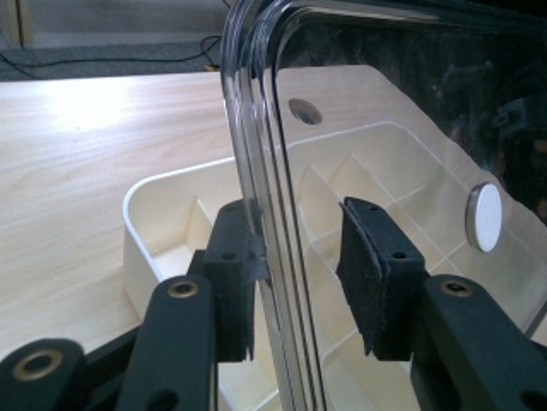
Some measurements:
Find the depth of the box at column 159, row 196.
a) 16 cm
b) 22 cm
b

In this picture, how far from the camera is the spot at column 118, row 47?
a) 85 cm
b) 145 cm
b

Is the spot at column 452, row 302 nearer the camera than the spot at column 200, row 129 is?
a) No
b) Yes
b

Work out how far the spot at column 108, row 291 is from the camera's viewpoint.
a) 24 cm
b) 17 cm
a

